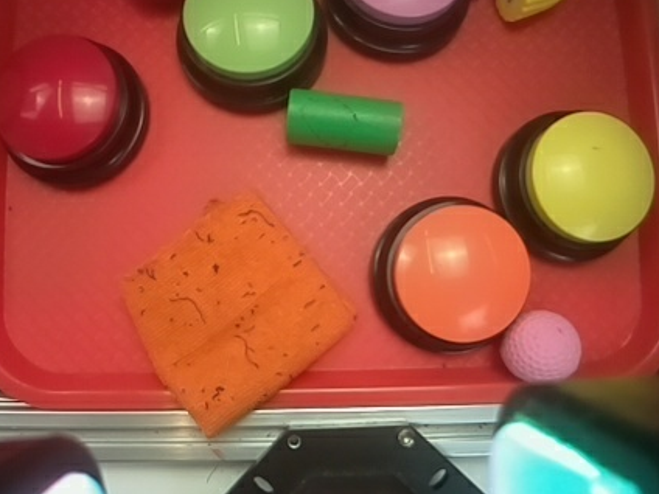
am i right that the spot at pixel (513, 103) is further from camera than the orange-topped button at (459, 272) Yes
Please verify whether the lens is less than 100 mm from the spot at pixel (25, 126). No
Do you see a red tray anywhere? Yes
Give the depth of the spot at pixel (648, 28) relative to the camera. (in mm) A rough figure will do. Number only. 312
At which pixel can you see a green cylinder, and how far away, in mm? (342, 120), 284 mm
